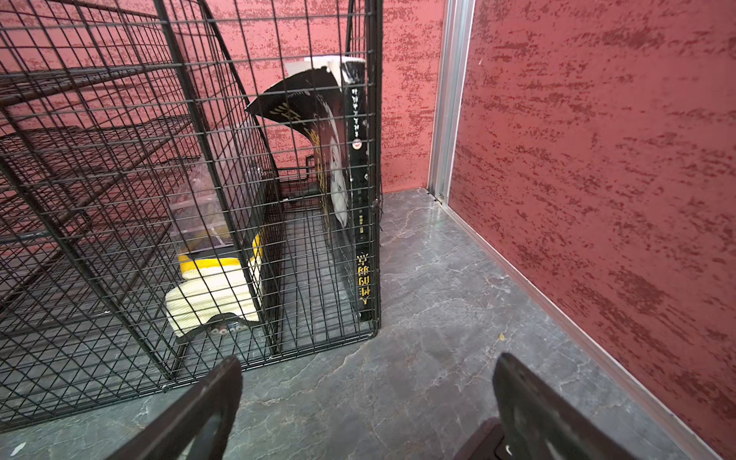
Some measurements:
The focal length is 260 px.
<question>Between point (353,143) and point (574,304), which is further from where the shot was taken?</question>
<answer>Point (574,304)</answer>
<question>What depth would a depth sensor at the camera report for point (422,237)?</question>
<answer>37.5 cm</answer>
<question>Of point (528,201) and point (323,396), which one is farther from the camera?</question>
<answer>Point (528,201)</answer>
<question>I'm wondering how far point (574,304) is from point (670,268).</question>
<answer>10.3 cm</answer>
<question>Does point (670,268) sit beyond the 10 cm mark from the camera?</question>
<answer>Yes</answer>
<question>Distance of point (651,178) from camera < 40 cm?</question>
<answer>Yes</answer>
